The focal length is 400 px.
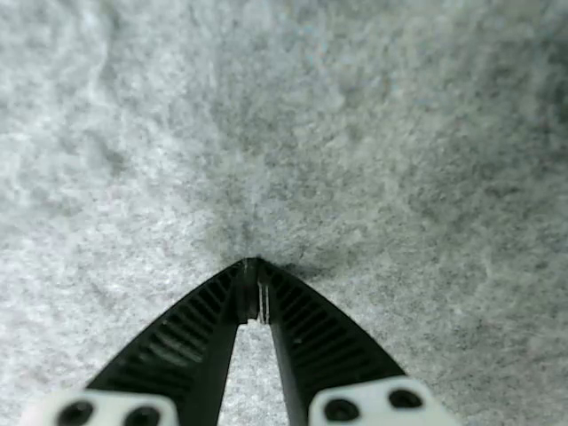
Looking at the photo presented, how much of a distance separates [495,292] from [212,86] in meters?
0.120

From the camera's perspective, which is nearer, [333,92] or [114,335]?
[333,92]

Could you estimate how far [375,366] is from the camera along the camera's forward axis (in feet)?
0.266

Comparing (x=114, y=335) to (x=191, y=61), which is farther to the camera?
(x=114, y=335)

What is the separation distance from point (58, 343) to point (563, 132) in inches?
7.49

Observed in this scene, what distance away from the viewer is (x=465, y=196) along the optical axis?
0.125 metres

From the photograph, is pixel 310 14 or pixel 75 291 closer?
pixel 310 14

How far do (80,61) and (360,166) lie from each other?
0.081 m

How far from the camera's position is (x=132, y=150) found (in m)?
0.116

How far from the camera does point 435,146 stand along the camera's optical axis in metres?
0.117

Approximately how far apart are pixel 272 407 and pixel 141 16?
160 mm

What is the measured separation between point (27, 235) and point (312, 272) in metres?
0.095

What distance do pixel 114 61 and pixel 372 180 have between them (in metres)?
0.079

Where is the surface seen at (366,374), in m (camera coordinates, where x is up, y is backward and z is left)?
(-0.033, -0.079, -0.018)

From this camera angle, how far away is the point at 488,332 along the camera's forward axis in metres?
0.155

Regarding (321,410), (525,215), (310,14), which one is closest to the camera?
(321,410)

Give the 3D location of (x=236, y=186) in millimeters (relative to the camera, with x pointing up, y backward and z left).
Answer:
(6, -124, 11)

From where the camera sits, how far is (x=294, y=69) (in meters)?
0.105

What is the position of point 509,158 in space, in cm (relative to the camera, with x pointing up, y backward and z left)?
(1.4, -11.9, -6.9)

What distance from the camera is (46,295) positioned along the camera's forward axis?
0.483 ft

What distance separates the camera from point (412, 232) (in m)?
0.133

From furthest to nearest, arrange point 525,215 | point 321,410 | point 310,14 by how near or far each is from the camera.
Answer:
1. point 525,215
2. point 310,14
3. point 321,410

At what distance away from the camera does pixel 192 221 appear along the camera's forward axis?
0.130 meters
